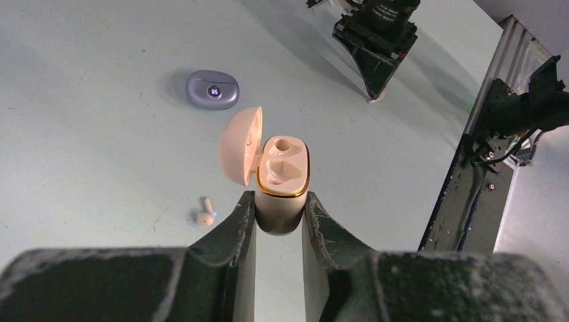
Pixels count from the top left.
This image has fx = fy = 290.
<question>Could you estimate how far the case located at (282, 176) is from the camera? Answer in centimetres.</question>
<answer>11.9 cm</answer>
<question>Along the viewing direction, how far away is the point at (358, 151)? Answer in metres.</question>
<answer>0.422 m</answer>
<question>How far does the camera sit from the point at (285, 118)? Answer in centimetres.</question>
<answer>39.4 cm</answer>
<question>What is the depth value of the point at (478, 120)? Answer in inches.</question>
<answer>20.6 in</answer>
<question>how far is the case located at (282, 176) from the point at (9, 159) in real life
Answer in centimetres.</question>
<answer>31.3 cm</answer>
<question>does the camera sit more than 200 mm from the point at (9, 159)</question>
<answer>yes</answer>
